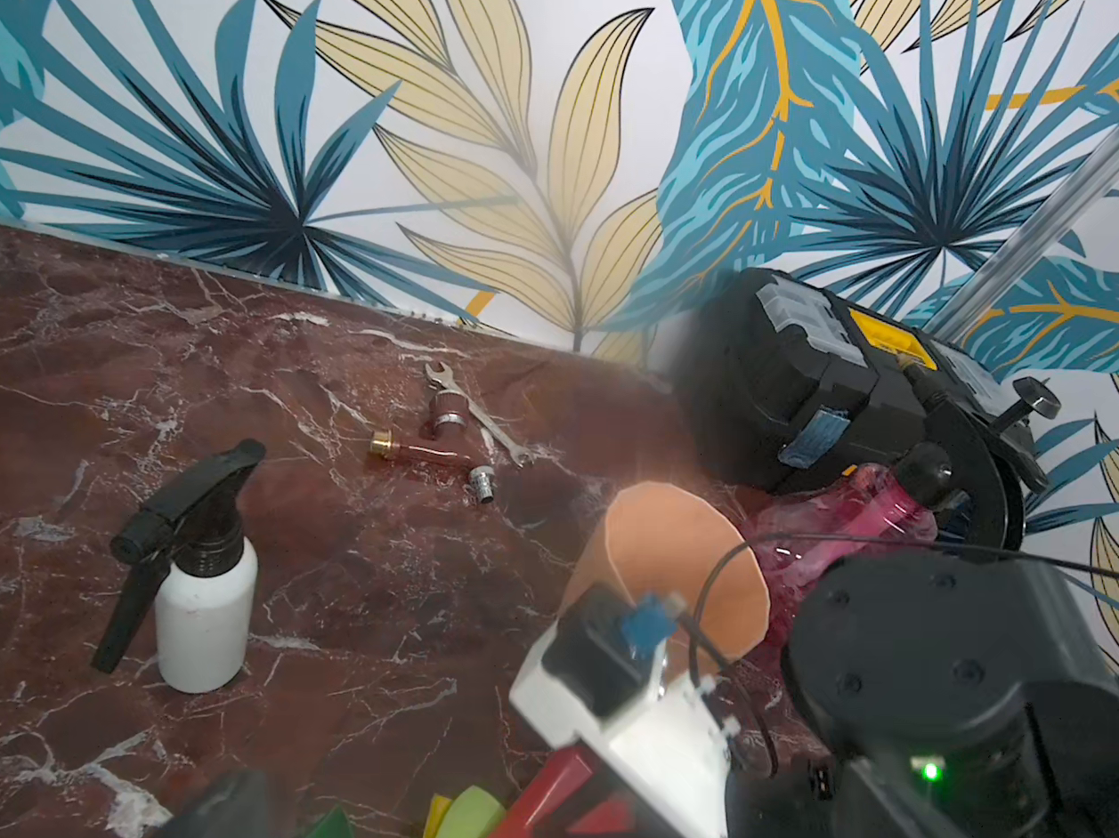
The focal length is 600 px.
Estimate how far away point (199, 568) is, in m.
0.291
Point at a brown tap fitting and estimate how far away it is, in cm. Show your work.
Location: (453, 447)
Opposite edges: (434, 464), (464, 397)
Span in the image = sqrt((464 - 434)^2 + (464 - 397)^2) = 73 px
Actual span ≈ 6.9 cm
Distance = focal length * actual span / span in the image = 600 * 6.9 / 73 = 56.7 cm
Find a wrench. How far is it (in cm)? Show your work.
Location: (441, 376)
Opposite edges: (428, 364), (528, 464)
Span in the image = sqrt((528 - 428)^2 + (464 - 364)^2) = 141 px
Actual span ≈ 14.8 cm
Distance = focal length * actual span / span in the image = 600 * 14.8 / 141 = 63.0 cm
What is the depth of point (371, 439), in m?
0.518
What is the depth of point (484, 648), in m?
0.462
